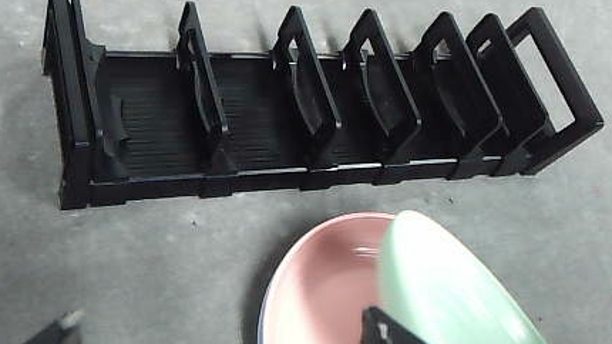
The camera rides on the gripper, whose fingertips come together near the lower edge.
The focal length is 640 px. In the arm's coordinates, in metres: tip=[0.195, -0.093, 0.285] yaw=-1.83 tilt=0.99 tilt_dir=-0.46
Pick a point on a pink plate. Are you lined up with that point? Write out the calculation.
Pink plate: pixel (323, 282)
Where the gripper would land, going straight down: below the image
Error right in the image ≈ 0.141 m
Error up in the image ≈ 0.139 m
Image right, in the arm's axes = (cos(yaw), sin(yaw)) = (cos(-1.83), sin(-1.83)) = (-0.256, -0.967)
Image up, in the arm's axes = (-sin(yaw), cos(yaw)) = (0.967, -0.256)
Move = error right * image right + error up * image up = 0.141 * (-0.256, -0.967) + 0.139 * (0.967, -0.256) = (0.098, -0.172) m
New position = tip + move = (0.195, -0.093) + (0.098, -0.172) = (0.293, -0.265) m
Distance to move = sqrt(0.098^2 + (-0.172)^2) = 0.198 m
Lined up (within 0.02 m)? 0.198 >= 0.02, so no
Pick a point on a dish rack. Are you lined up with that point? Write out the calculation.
Dish rack: pixel (185, 121)
Where the gripper would land, going straight down: below the image
Error right in the image ≈ 0.044 m
Error up in the image ≈ 0.253 m
Image right, in the arm's axes = (cos(yaw), sin(yaw)) = (cos(-1.83), sin(-1.83)) = (-0.256, -0.967)
Image up, in the arm's axes = (-sin(yaw), cos(yaw)) = (0.967, -0.256)
Move = error right * image right + error up * image up = 0.044 * (-0.256, -0.967) + 0.253 * (0.967, -0.256) = (0.233, -0.107) m
New position = tip + move = (0.195, -0.093) + (0.233, -0.107) = (0.428, -0.200) m
Distance to move = sqrt(0.233^2 + (-0.107)^2) = 0.256 m
Lined up (within 0.02 m)? 0.256 >= 0.02, so no
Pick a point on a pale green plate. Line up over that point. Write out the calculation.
Pale green plate: pixel (437, 289)
Where the gripper would land, going straight down: below the image
Error right in the image ≈ 0.194 m
Error up in the image ≈ 0.120 m
Image right, in the arm's axes = (cos(yaw), sin(yaw)) = (cos(-1.83), sin(-1.83)) = (-0.256, -0.967)
Image up, in the arm's axes = (-sin(yaw), cos(yaw)) = (0.967, -0.256)
Move = error right * image right + error up * image up = 0.194 * (-0.256, -0.967) + 0.120 * (0.967, -0.256) = (0.066, -0.218) m
New position = tip + move = (0.195, -0.093) + (0.066, -0.218) = (0.261, -0.311) m
Distance to move = sqrt(0.066^2 + (-0.218)^2) = 0.228 m
Lined up already (within 0.02 m)? 0.228 >= 0.02, so no
